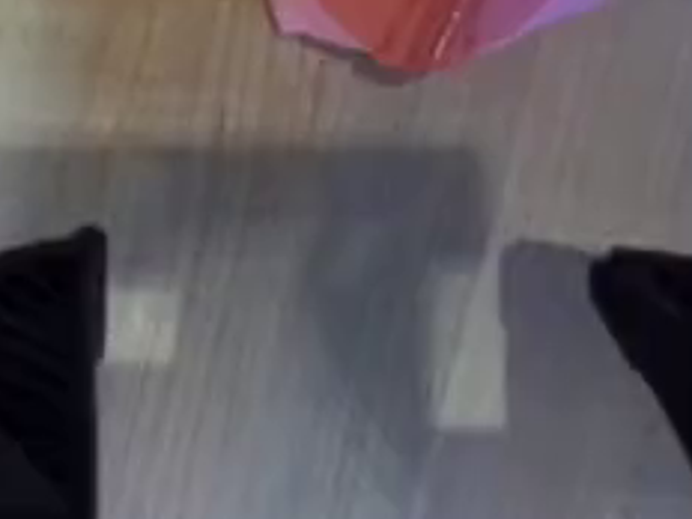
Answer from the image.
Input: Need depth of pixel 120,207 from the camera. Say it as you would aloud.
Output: twenty-five centimetres
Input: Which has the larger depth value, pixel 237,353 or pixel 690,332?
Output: pixel 237,353
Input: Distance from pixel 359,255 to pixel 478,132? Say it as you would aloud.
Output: four centimetres
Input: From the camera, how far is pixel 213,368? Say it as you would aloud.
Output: twenty-five centimetres
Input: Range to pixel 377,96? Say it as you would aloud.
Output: twenty-six centimetres
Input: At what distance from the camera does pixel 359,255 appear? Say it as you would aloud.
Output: twenty-six centimetres
